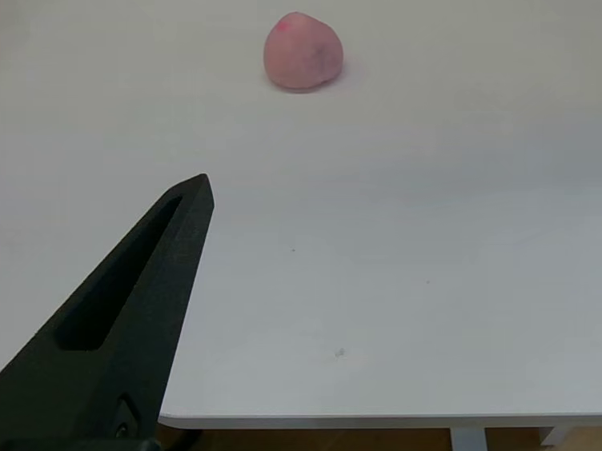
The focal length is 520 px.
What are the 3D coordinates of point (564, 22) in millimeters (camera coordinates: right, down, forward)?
(251, -193, 459)

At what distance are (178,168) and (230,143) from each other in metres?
0.042

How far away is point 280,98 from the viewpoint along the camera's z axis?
418 millimetres

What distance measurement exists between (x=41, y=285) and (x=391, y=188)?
0.729 ft

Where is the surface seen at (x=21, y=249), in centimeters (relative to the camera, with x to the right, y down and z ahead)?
(-17.3, 1.5, 34.5)

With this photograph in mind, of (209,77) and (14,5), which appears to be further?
(14,5)

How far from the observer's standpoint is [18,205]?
0.370 metres

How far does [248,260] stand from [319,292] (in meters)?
0.049

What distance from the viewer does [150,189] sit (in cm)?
36.7

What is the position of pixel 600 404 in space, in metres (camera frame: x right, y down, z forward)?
(0.147, 0.088, 0.239)

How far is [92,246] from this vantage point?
1.110ft

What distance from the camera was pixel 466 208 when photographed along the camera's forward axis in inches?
12.83

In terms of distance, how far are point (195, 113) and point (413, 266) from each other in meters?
0.218

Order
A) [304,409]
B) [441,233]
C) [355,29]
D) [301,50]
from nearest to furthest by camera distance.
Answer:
[304,409] < [441,233] < [301,50] < [355,29]

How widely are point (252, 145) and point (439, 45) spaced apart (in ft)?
0.661

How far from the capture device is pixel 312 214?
33.6cm

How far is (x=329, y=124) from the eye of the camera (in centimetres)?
39.3

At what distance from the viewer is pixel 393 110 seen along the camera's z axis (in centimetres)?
39.7

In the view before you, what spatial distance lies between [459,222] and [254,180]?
0.141 m

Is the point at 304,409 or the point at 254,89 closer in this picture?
the point at 304,409

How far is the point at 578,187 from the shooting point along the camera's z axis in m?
0.328

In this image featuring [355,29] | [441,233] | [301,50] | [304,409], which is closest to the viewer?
[304,409]
